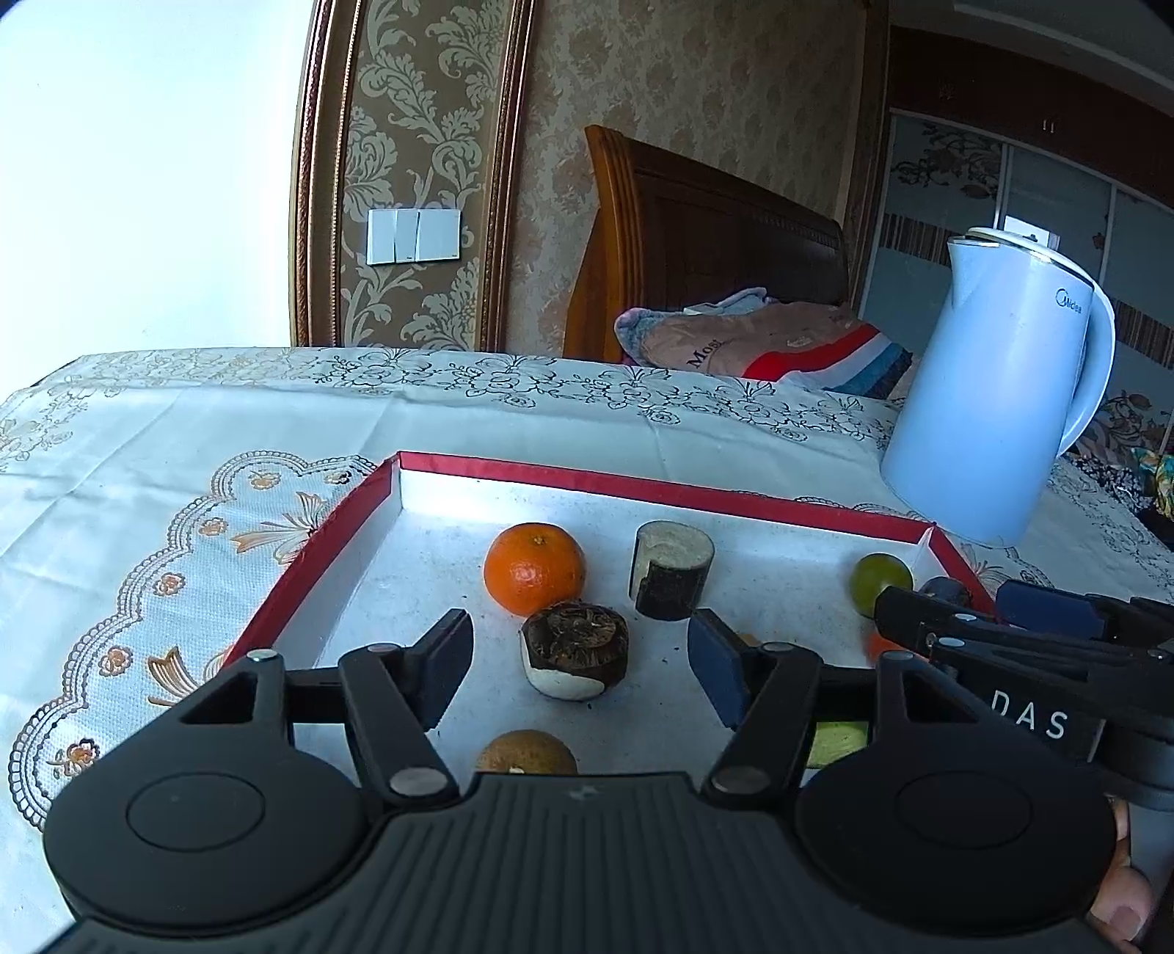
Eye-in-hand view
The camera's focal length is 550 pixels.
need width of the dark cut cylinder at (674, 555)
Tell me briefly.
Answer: About 3.2 cm across.
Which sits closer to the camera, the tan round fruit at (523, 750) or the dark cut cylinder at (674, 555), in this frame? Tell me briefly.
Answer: the tan round fruit
